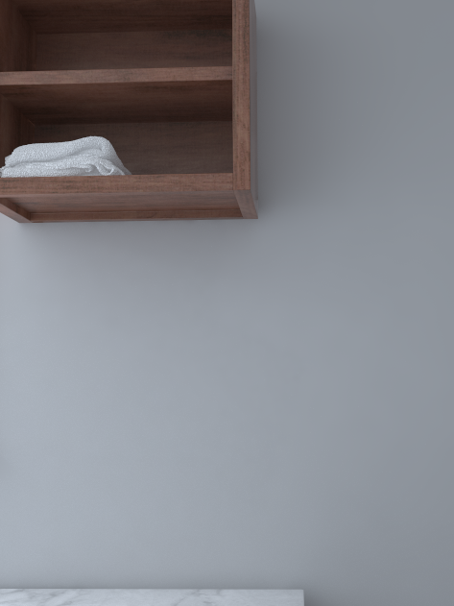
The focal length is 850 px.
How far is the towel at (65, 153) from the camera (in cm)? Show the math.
Edge pixels: (0, 174), (130, 172)
Real size ≈ 32.2 cm
Size in pixels = sqrt((130 - 0)^2 + (174 - 172)^2) = 130 px
Depth = focal length * real size / size in pixels = 850 * 32.2 / 130 = 210.5 cm
